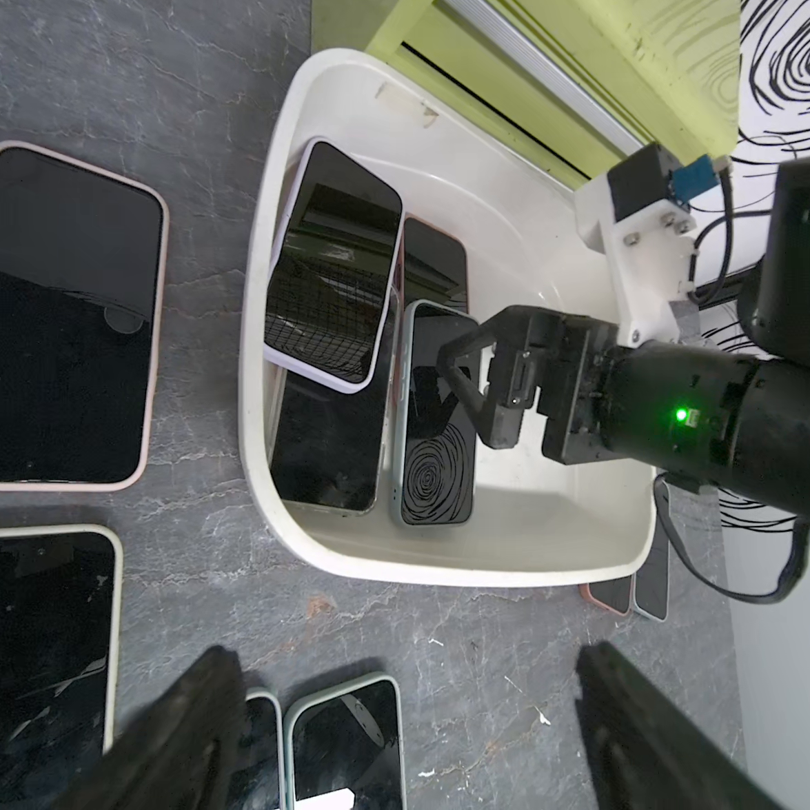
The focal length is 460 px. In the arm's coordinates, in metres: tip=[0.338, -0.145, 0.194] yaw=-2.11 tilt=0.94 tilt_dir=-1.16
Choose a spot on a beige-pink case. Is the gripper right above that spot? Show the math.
Beige-pink case: pixel (50, 311)
Where the gripper would land: (181, 581)
Error right in the picture ≈ -0.072 m
Error up in the picture ≈ 0.116 m
Picture right, in the arm's axes = (cos(yaw), sin(yaw)) = (cos(-2.11), sin(-2.11)) = (-0.513, -0.858)
Picture up, in the arm's axes = (-sin(yaw), cos(yaw)) = (0.858, -0.513)
Move = error right × picture right + error up × picture up = -0.072 × (-0.513, -0.858) + 0.116 × (0.858, -0.513) = (0.136, 0.002) m
Goal = tip + move = (0.338, -0.145) + (0.136, 0.002) = (0.474, -0.143) m
Length of the move = √(0.136² + 0.002²) = 0.136 m
Lined up (within 0.02 m)? 0.136 ≥ 0.02, so no
